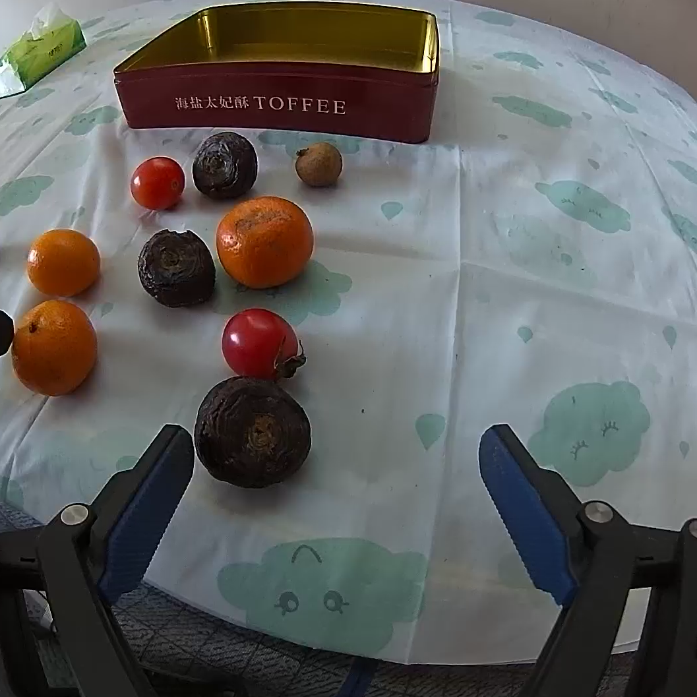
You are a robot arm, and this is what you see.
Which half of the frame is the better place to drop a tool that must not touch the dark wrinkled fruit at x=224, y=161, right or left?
right

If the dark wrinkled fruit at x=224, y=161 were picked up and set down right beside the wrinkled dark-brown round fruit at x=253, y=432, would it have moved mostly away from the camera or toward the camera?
toward the camera

